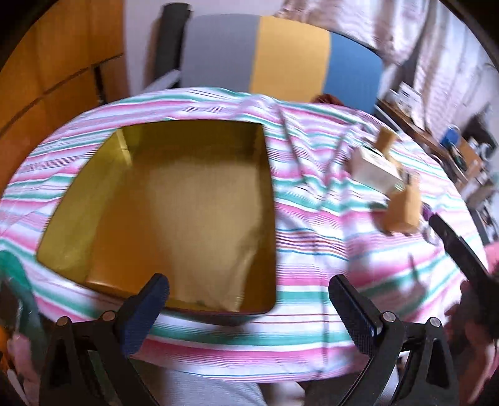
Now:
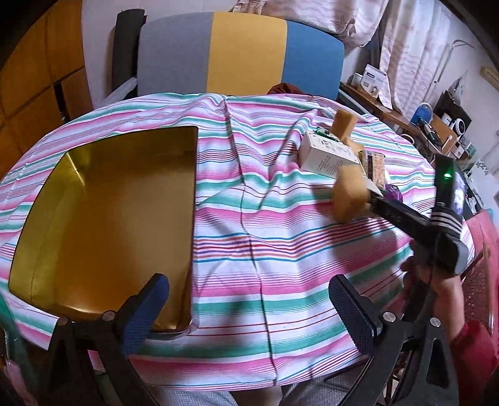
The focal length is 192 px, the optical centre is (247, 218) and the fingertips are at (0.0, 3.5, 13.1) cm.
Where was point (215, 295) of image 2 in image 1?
[280, 283]
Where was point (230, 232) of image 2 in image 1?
[295, 226]
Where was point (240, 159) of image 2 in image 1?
[300, 161]
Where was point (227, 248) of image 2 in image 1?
[292, 241]
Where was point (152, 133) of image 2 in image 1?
[213, 124]
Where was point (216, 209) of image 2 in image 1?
[282, 204]
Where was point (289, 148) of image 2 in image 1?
[341, 158]
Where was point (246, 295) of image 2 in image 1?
[310, 286]
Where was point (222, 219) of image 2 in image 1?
[288, 214]
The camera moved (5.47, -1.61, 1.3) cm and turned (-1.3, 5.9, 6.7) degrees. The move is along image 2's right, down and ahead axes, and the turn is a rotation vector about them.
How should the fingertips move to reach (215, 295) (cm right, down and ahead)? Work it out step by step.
In image 1: (280, 283)
Lens distortion: too large to triangulate
Estimated depth ≈ 17.9 cm
Right of the camera ≈ -3.3 cm
Down from the camera ≈ 7.7 cm
From the fingertips = (right, down, depth) − fingertips = (-3.3, 7.7, 17.9) − (0.0, 3.5, 13.1) = (-3.3, 4.2, 4.8) cm
Would the fingertips close on that exact spot? no
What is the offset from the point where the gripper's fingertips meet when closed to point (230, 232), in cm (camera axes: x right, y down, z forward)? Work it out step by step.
In image 1: (295, 226)
Lens distortion: small
Corrected for the turn = (295, 226) rotated by (1.3, -5.9, -6.7) degrees = (275, 217)
Parallax in x = 275 − 230 = 45 px
Pixels from centre = 275 − 247 = 28 px
Depth = (focal length × move right − pixels from centre × move ahead) ÷ parallax = (192 × 5.47 − 28 × 1.3) ÷ 45 = (1050.24 − 36.4) ÷ 45 = 1013.84 ÷ 45 = 22.5 cm
Right of the camera = (x − centre x) × depth ÷ focal length = (230 − 247) × 22.5 ÷ 192 = -2.0 cm
Down from the camera = (y − centre y) × depth ÷ focal length = (232 − 218) × 22.5 ÷ 192 = 1.6 cm
From the fingertips = (right, down, depth) − fingertips = (-2.0, 1.6, 22.5) − (0.0, 3.5, 13.1) = (-2.0, -1.9, 9.4) cm
Would the fingertips close on that exact spot? no
